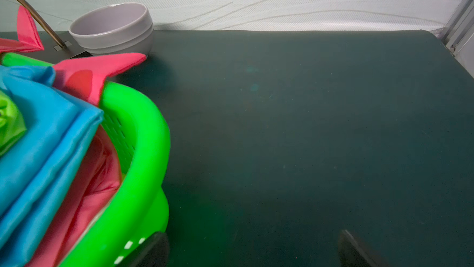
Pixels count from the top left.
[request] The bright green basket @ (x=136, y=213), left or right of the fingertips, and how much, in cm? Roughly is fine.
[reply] left: 4cm
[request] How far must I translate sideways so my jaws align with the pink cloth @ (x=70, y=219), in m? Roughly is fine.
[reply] left: 0.11m
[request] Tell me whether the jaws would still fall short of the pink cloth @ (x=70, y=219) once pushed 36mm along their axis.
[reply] no
